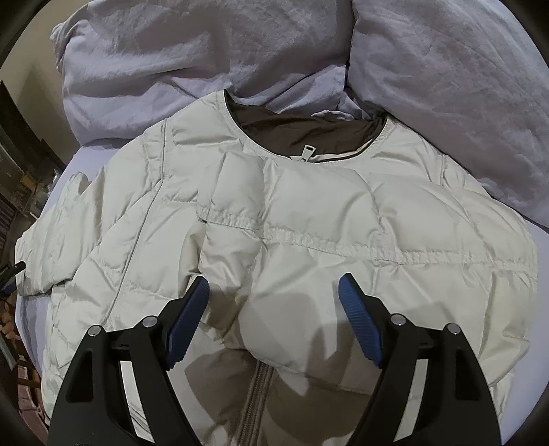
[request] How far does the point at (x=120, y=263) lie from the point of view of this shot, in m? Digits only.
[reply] 0.159
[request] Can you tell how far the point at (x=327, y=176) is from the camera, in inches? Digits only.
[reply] 6.6
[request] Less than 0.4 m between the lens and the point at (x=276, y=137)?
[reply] yep
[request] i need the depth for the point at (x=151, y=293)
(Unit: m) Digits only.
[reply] 0.141
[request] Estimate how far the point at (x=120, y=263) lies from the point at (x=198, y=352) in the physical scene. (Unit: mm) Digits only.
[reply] 115
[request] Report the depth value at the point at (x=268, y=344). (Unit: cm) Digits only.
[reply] 11.3
